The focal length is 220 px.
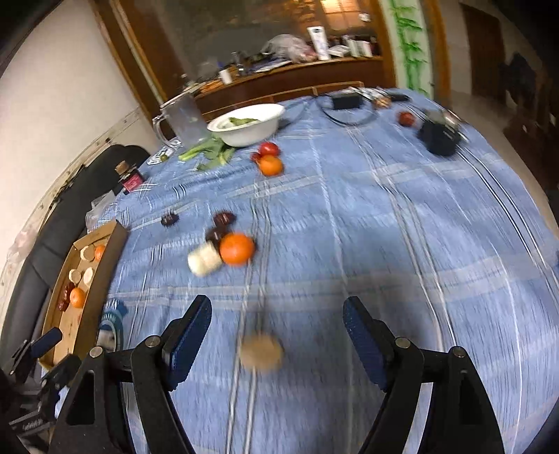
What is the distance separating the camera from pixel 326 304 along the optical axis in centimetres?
16.0

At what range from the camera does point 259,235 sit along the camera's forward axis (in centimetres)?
22.9

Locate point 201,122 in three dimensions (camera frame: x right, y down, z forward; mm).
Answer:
(-175, -276, 425)

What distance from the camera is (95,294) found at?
22.8 centimetres

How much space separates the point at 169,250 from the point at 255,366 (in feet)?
0.65

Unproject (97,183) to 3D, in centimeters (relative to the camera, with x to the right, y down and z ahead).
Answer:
(-106.2, -34.5, 91.7)

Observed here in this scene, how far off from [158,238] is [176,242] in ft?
0.16

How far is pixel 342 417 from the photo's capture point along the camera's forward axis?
3.98 inches

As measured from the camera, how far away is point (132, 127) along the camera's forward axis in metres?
1.21

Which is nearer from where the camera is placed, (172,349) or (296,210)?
(172,349)

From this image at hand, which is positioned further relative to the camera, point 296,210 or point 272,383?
point 296,210

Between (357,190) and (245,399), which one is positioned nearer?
(245,399)

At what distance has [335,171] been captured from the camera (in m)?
0.26

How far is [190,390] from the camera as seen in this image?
5.53 inches

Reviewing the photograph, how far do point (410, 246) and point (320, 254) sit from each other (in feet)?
0.28

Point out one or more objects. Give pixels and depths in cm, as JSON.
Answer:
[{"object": "tablecloth", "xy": [401, 244], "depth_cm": 16.8}, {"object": "blurred tan fruit", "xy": [261, 352], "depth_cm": 13.6}]

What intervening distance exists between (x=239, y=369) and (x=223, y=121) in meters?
0.44

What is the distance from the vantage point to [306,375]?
0.425ft
